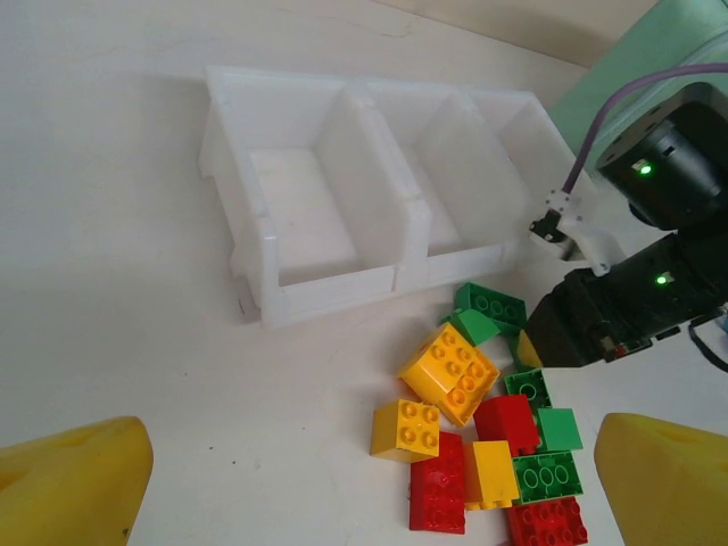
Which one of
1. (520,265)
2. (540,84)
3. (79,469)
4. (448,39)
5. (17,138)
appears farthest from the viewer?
(540,84)

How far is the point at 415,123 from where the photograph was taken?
0.45m

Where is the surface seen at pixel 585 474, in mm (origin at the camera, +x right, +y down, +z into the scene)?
(188, 173, 378)

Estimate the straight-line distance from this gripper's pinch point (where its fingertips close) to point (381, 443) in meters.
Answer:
0.22

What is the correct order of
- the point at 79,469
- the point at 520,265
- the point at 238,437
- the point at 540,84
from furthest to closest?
the point at 540,84, the point at 520,265, the point at 238,437, the point at 79,469

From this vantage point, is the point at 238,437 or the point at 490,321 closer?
the point at 238,437

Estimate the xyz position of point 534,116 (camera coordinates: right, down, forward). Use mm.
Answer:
(188, -173, 493)

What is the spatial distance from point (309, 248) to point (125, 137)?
6.42 inches

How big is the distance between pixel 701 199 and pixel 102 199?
37.8 centimetres

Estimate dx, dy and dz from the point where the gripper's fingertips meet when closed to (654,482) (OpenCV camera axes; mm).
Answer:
(48, 1, -17)

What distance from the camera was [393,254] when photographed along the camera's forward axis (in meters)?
0.34

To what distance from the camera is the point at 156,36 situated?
39.8 cm

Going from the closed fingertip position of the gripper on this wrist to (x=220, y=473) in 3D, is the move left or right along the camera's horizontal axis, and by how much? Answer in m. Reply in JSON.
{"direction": "left", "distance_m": 0.087}

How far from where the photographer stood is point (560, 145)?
47.8 cm

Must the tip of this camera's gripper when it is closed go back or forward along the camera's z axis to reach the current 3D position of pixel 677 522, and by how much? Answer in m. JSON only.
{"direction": "back", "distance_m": 0.023}

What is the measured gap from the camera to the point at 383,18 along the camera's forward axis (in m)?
0.58

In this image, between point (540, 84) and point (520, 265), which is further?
point (540, 84)

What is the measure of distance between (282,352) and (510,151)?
37.3cm

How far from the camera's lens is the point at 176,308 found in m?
0.30

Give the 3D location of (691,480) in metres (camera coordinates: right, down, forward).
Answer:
(0.050, 0.032, 0.068)

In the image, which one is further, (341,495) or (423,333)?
(423,333)

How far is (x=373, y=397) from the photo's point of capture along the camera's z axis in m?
0.33

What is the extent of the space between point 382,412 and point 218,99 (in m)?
0.24

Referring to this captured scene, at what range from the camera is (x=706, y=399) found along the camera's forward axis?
50.1 centimetres

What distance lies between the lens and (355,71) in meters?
0.50

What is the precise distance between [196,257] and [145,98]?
0.494 ft

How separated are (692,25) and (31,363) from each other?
630 mm
